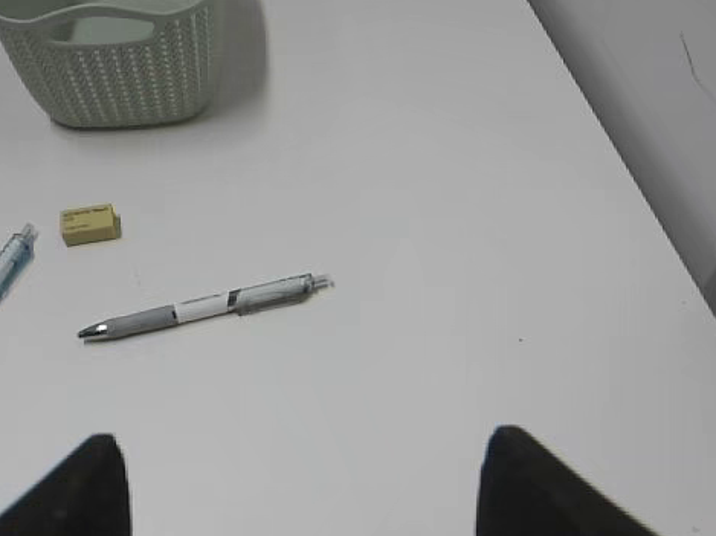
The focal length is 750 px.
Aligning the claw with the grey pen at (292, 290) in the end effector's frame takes 3 millimeters left and 83 millimeters down.
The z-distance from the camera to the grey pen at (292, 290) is 431 millimeters.
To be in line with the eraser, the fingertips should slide 125 millimeters left.
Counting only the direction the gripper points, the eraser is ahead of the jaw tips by 351 millimeters.
